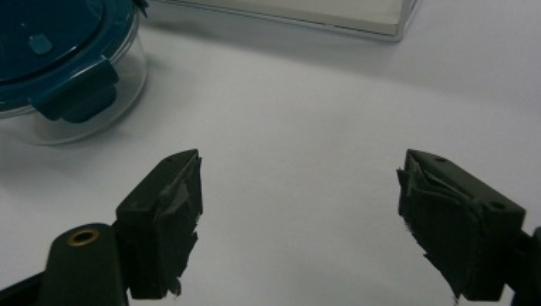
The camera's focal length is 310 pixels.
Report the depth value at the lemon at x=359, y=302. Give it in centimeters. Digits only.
No lemon in view

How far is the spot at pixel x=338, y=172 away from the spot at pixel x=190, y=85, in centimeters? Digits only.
14.7

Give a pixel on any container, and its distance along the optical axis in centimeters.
x=44, y=61, 19.5 centimetres

